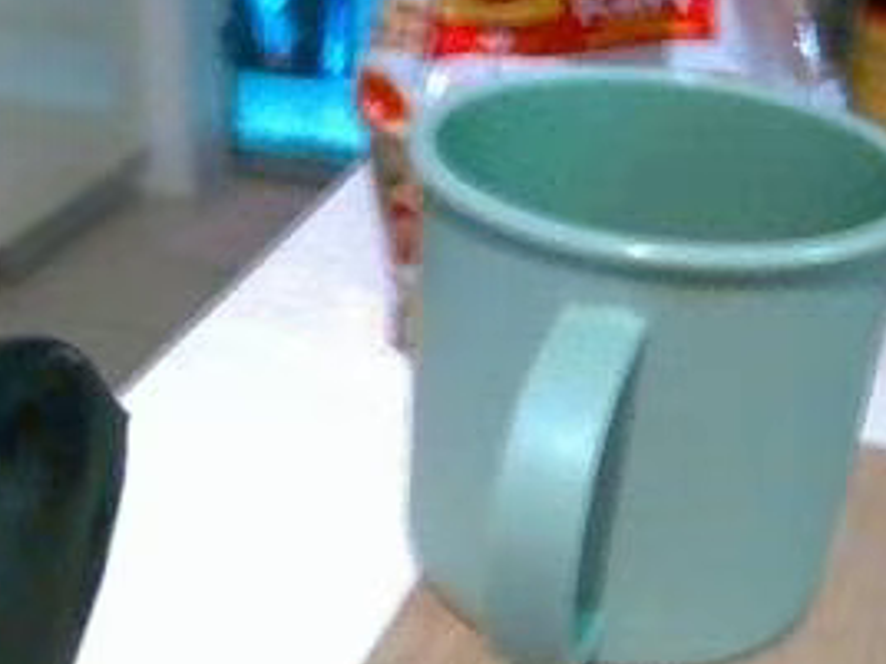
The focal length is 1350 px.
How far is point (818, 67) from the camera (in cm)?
28.2
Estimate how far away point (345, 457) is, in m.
0.27
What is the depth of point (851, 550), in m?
0.24
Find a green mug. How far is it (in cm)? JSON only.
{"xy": [662, 252], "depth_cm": 18.3}
